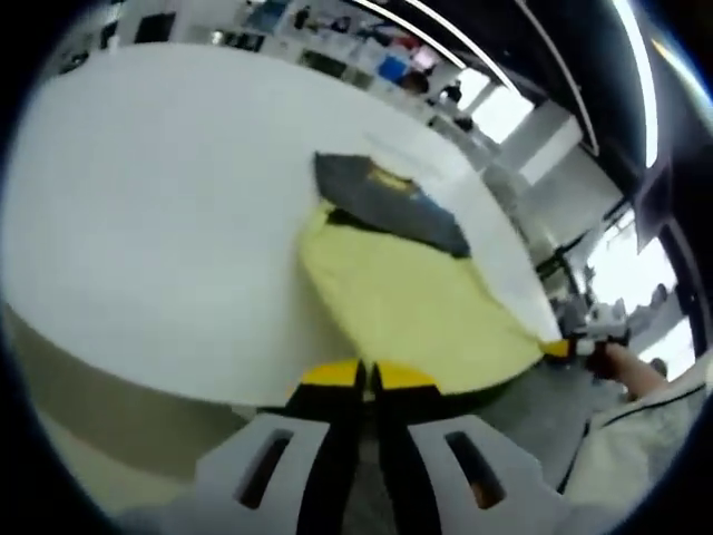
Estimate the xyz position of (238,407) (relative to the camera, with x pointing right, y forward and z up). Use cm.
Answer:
(-10.1, 14.2, -11.7)

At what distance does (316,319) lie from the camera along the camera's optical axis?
22.5 centimetres

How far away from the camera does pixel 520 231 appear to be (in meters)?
4.342

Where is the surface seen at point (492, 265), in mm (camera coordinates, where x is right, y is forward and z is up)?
(319, 533, -13)

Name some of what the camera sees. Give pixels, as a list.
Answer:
- white table [145,223]

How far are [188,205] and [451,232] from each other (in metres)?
0.445

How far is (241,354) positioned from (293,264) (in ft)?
0.364

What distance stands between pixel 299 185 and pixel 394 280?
0.627 feet

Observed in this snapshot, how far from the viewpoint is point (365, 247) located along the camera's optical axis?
287 mm

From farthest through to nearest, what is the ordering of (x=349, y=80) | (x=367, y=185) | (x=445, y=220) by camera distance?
(x=349, y=80)
(x=445, y=220)
(x=367, y=185)

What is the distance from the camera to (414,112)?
220.1 centimetres

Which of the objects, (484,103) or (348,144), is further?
(484,103)

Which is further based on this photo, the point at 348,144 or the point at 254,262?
the point at 348,144

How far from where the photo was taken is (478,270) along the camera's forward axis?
0.446 meters

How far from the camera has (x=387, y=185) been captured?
1.446 feet

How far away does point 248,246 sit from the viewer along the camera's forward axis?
0.228 m

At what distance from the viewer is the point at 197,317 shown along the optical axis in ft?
0.533

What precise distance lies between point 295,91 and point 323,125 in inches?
8.25
